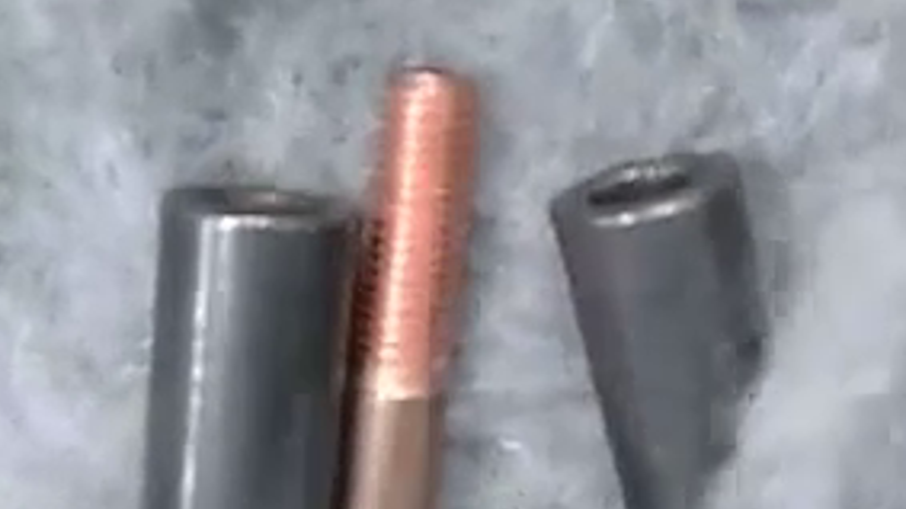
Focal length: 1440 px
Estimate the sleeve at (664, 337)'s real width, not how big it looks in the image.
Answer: 0.7 inches
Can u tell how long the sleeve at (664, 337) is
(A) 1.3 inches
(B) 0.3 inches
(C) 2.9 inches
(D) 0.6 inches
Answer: A
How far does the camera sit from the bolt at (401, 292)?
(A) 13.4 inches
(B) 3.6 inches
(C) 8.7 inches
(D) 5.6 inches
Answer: D
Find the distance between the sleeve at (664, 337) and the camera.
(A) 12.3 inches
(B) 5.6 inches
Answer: B
